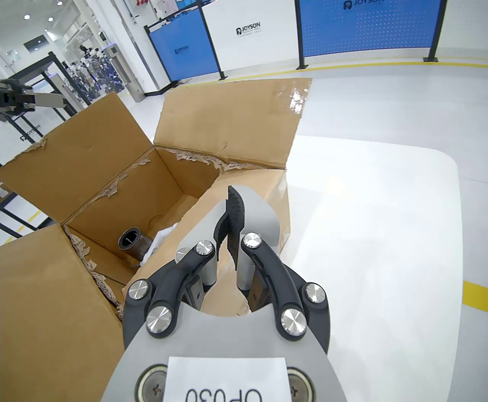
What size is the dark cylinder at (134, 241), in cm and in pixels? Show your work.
Real size: about 6.0 cm
Opposite edges: (122, 234), (147, 250)
Size in the image = sqrt((147 - 122)^2 + (250 - 234)^2) = 30 px
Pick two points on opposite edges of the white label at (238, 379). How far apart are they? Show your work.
Real size: about 3.3 cm
Opposite edges: (166, 379), (288, 379)
Size in the image = 288 - 166 = 122 px
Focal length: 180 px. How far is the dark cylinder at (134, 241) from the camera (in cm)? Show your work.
Depth = focal length * real size / size in the image = 180 * 6.0 / 30 = 36.0 cm
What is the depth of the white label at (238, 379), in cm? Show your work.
Depth = focal length * real size / size in the image = 180 * 3.3 / 122 = 4.9 cm
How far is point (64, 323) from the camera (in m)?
0.164
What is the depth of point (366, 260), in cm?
27.1
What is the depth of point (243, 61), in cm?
279.3
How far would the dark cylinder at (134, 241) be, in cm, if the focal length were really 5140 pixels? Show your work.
Depth = focal length * real size / size in the image = 5140 * 6.0 / 30 = 1028.0 cm
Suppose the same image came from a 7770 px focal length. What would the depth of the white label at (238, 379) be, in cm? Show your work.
Depth = focal length * real size / size in the image = 7770 * 3.3 / 122 = 210.2 cm
